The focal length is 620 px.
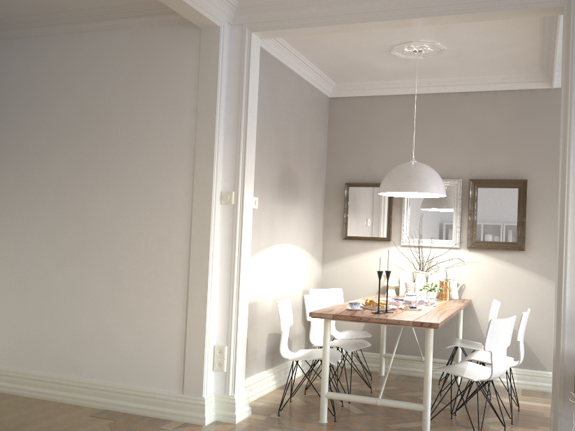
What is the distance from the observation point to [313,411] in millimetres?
4415

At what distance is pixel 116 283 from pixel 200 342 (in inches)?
30.3

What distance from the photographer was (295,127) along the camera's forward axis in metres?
5.41

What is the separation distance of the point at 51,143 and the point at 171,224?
47.1 inches

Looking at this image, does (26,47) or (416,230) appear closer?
(26,47)

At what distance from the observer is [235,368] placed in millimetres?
4120

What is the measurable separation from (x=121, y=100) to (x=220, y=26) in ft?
2.93

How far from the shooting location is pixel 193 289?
4.10 m

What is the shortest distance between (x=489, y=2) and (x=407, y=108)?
7.63 ft

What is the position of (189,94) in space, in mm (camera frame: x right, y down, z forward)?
(-660, -816, 4207)

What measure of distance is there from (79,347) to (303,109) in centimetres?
273

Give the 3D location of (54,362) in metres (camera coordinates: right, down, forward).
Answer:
(-1.68, 1.06, 4.52)

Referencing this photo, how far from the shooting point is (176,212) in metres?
4.20

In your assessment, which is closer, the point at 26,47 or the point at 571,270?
the point at 571,270

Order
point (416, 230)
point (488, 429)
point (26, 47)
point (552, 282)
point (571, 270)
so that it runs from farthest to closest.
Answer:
point (416, 230), point (552, 282), point (26, 47), point (488, 429), point (571, 270)

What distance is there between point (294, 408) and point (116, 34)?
9.76 ft

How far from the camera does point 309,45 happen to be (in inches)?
196

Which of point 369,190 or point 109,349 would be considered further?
point 369,190

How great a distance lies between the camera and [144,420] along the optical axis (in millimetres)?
4046

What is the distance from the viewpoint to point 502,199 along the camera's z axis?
5543mm

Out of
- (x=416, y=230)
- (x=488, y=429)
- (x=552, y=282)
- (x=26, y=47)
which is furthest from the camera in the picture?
(x=416, y=230)

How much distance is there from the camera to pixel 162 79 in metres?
4.30

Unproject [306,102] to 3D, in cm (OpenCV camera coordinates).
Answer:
(18, -103, 565)
